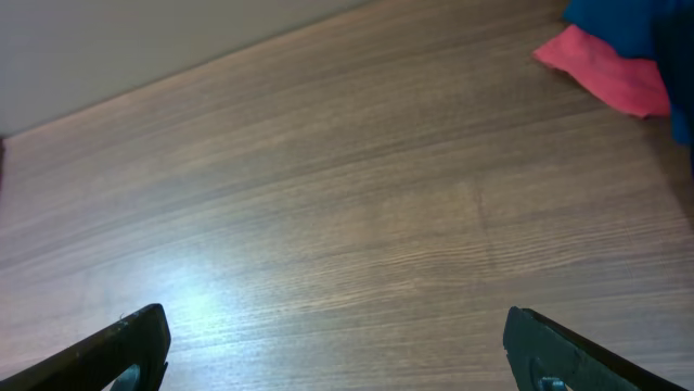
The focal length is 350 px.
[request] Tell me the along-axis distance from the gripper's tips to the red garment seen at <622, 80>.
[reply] approximately 28.7 cm
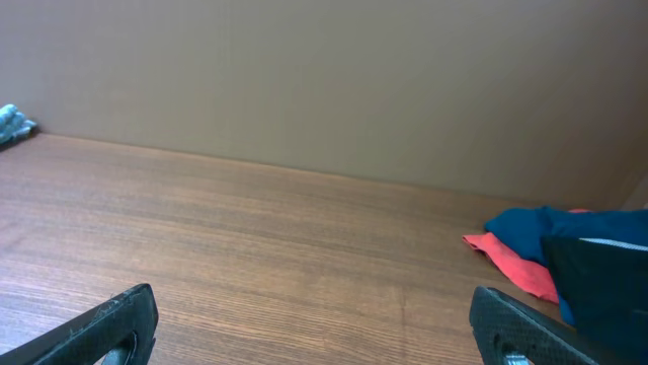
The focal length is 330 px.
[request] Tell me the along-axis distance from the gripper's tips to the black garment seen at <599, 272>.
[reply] approximately 21.6 cm
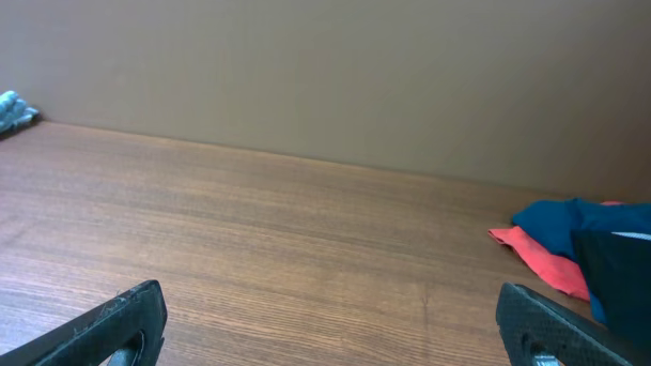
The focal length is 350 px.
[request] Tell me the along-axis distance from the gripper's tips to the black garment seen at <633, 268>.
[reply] approximately 21.6 cm
